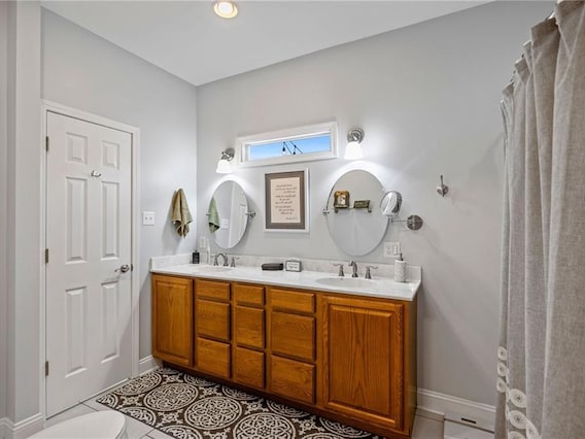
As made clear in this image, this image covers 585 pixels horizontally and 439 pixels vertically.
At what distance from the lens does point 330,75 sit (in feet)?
8.86

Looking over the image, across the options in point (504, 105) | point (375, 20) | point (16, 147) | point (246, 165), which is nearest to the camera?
point (504, 105)

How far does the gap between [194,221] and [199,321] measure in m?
1.16

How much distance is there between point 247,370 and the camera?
236cm

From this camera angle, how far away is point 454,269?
87.7 inches

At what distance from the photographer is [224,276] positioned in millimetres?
2500

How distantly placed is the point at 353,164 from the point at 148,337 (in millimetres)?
2452

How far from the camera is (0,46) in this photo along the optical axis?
190 centimetres

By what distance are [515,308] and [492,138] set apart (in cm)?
137

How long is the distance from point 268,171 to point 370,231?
113 centimetres

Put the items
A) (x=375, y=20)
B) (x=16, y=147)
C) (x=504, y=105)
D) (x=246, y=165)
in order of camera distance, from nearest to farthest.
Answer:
(x=504, y=105)
(x=16, y=147)
(x=375, y=20)
(x=246, y=165)

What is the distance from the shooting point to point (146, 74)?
288 centimetres

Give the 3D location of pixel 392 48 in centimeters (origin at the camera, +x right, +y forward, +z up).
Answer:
(79, 247, 135)

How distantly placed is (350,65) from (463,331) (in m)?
2.24

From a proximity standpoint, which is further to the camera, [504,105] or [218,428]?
[218,428]

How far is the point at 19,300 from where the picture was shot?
1.88 meters

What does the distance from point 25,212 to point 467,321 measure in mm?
3006

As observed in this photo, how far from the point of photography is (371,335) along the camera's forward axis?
6.37 feet

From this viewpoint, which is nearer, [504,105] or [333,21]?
[504,105]

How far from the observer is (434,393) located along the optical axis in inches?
88.7

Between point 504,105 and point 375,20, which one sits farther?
point 375,20

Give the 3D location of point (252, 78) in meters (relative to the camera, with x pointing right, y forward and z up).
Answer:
(-0.40, 3.08, 1.40)

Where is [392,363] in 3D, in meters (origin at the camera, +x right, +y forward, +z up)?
(0.61, 1.88, -0.87)
